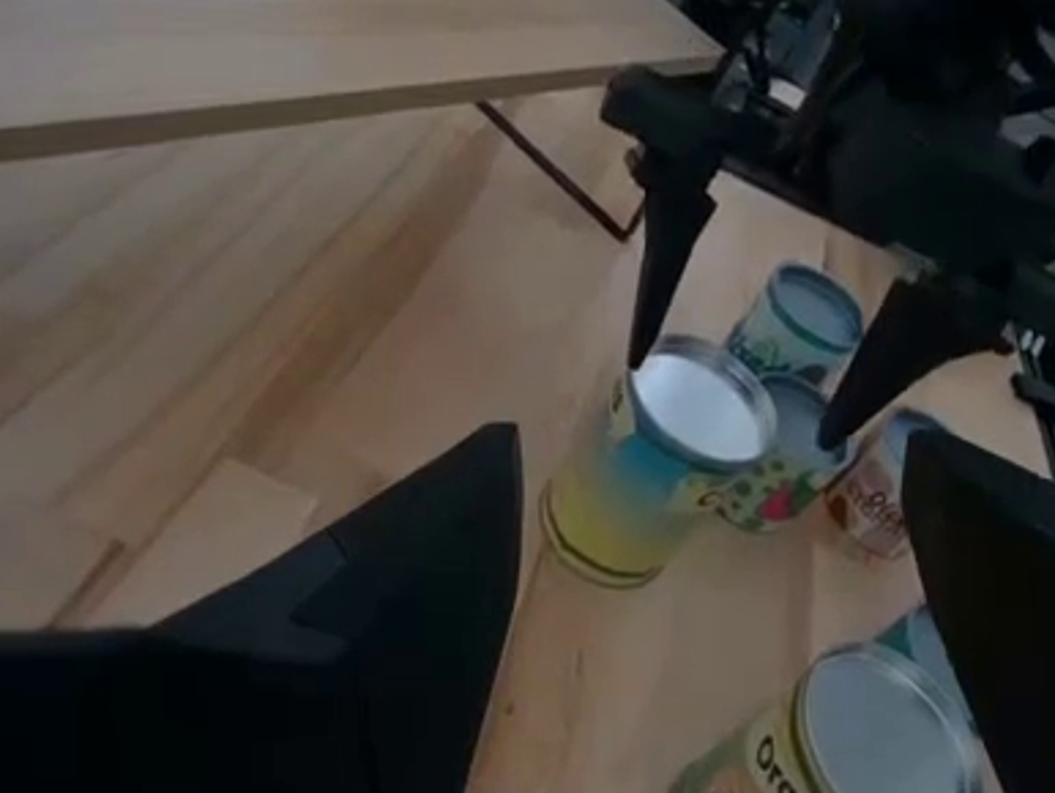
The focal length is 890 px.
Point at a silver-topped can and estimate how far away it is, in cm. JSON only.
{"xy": [769, 493], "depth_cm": 44.0}
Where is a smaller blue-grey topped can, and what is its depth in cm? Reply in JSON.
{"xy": [799, 329], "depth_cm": 46.6}
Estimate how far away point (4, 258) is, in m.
0.375
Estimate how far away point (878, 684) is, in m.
0.300
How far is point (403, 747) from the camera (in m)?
0.067
